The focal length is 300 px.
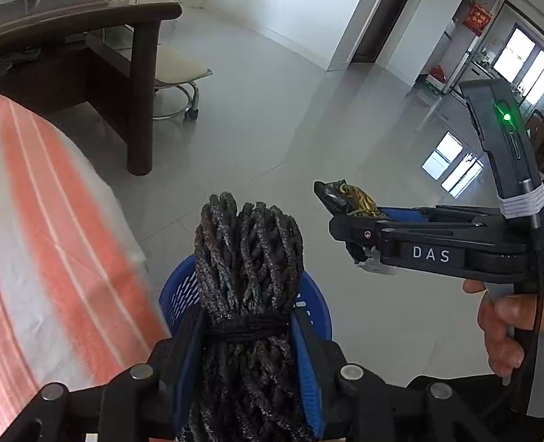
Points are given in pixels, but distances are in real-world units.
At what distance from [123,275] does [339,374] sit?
0.126 meters

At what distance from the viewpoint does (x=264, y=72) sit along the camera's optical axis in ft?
5.062

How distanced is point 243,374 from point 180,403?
2.9cm

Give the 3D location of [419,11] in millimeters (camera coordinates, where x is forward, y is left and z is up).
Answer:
(2197, -1499, 2062)

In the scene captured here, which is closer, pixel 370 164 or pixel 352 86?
pixel 370 164

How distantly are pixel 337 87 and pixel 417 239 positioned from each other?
1.901 m

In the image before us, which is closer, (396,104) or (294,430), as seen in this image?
(294,430)

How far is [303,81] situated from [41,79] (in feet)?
4.602

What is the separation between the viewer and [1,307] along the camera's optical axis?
0.108 metres

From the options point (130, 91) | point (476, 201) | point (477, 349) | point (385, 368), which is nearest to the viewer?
point (130, 91)

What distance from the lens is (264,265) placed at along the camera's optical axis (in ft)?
0.376

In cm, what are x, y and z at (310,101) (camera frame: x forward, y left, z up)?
(147.8, -20.8, 61.4)

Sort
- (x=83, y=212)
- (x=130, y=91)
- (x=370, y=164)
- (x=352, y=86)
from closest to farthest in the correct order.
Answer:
(x=83, y=212) < (x=130, y=91) < (x=370, y=164) < (x=352, y=86)

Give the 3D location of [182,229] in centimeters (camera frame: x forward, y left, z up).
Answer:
(72.3, 22.0, -2.0)

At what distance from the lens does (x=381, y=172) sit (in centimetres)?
128.1

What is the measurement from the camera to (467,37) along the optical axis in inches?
106.44

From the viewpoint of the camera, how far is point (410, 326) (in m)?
0.801

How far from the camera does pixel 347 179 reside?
3.723ft

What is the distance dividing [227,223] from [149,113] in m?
0.663

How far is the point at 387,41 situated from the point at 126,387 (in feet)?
11.111

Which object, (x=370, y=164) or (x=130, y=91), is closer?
(x=130, y=91)

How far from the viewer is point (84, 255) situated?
14.6cm

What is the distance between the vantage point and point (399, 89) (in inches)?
96.24
